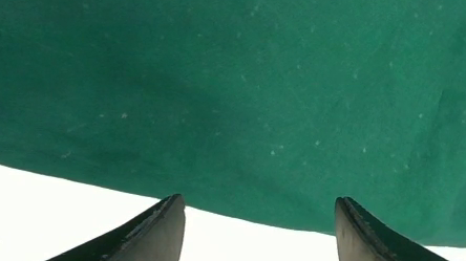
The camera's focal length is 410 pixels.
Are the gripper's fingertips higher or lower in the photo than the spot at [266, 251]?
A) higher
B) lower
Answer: A) higher
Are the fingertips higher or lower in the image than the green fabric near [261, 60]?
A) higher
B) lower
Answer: B) lower
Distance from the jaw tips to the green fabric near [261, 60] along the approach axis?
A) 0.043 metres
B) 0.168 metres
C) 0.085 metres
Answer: C) 0.085 metres
